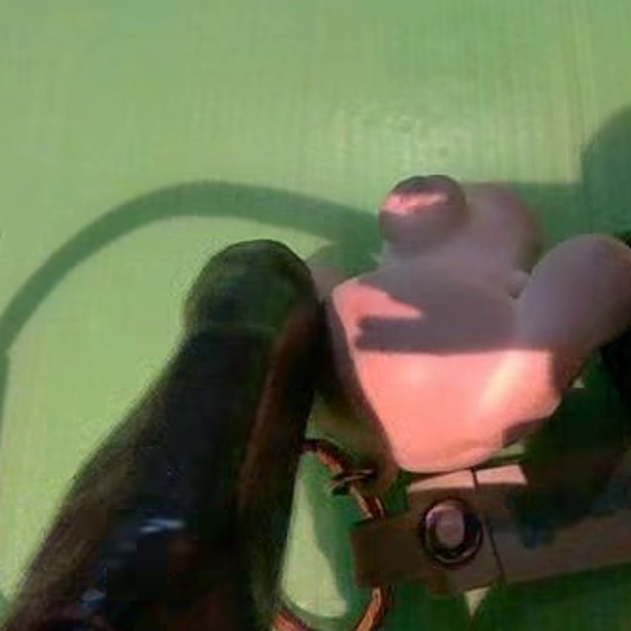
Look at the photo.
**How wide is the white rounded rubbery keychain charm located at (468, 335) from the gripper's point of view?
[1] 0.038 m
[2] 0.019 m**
1

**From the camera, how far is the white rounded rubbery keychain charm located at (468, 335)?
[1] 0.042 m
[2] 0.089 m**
2

